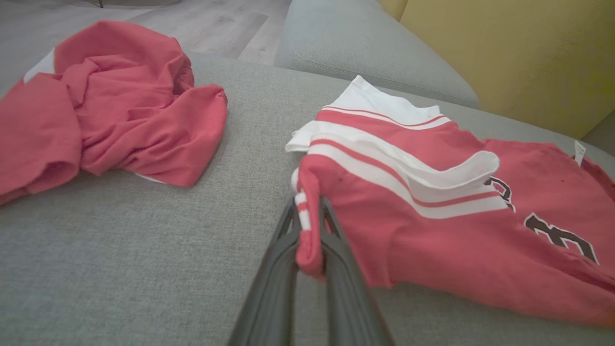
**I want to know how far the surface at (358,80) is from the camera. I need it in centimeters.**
Approximately 33.5 cm

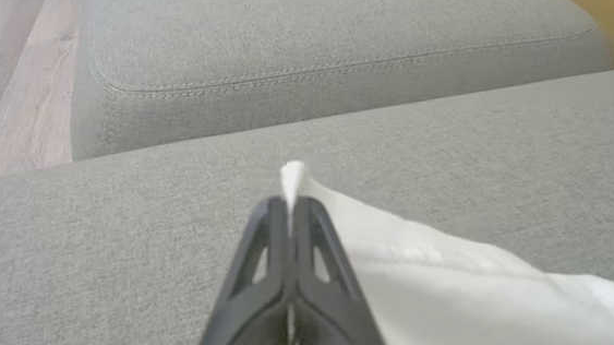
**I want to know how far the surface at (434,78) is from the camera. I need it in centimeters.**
Approximately 50.7 cm

